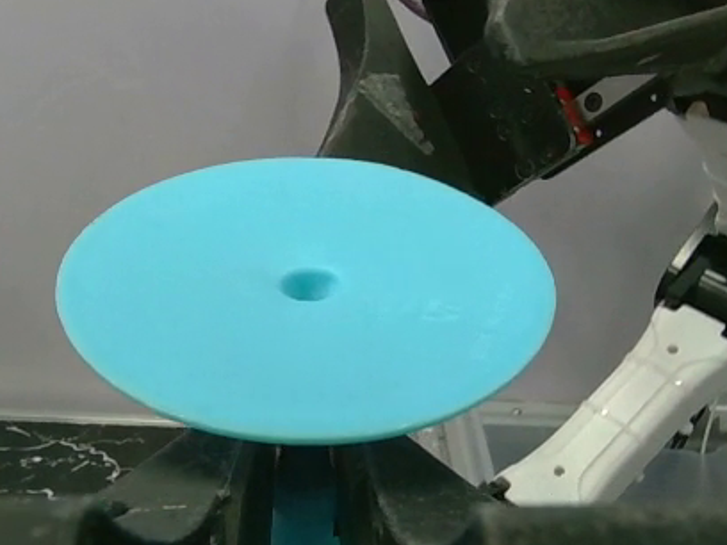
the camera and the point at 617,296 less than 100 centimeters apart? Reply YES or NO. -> YES.
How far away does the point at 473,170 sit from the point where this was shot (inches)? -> 9.6
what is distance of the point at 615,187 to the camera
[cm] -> 66.0
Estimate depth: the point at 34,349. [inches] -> 27.4
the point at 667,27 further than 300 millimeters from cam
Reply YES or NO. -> NO.
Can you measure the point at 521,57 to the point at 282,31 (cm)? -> 44.8
